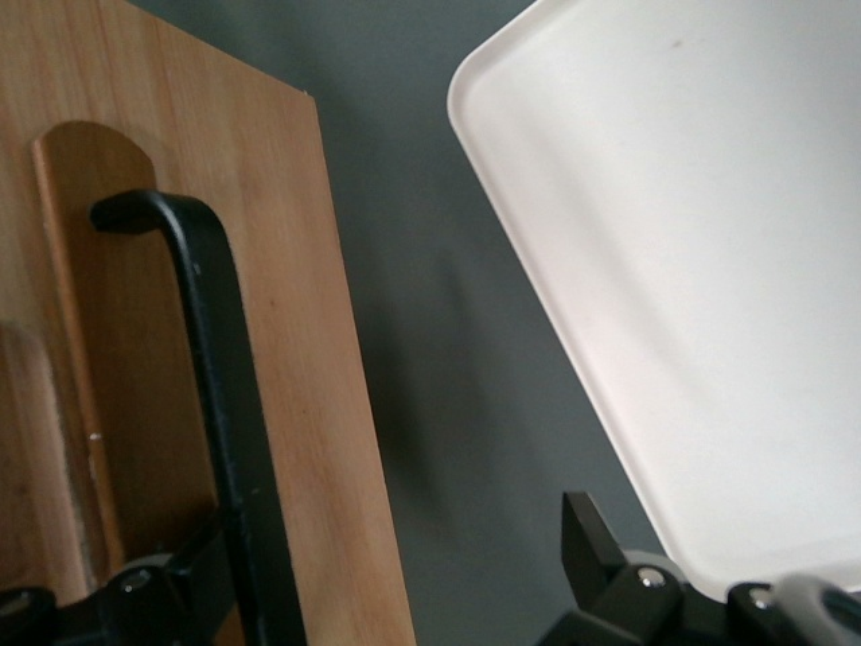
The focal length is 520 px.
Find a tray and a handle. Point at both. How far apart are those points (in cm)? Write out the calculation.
Tray: at (662, 148), depth ≈ 30.5 cm
Handle: at (256, 537), depth ≈ 11.5 cm
Gap across the image ≈ 23.1 cm
Depth gap = 30.5 - 11.5 = 19.0 cm
Straight-line distance = √(gap across the image² + depth gap²) = √(23.1² + 19.0²) = 29.9 cm
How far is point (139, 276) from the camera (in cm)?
14.1
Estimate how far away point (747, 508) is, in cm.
30.4
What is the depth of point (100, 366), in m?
0.128
